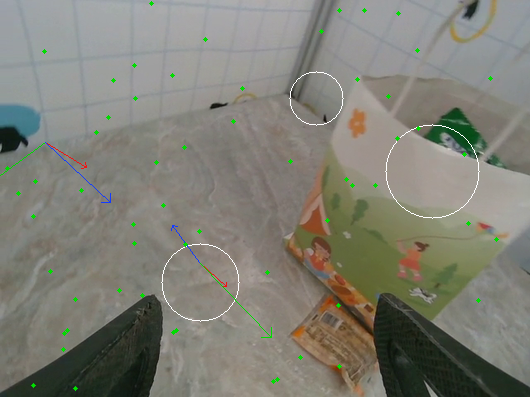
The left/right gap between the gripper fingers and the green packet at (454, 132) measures 0.19 meters to the right.
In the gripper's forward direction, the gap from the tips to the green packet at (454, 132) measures 0.25 meters.
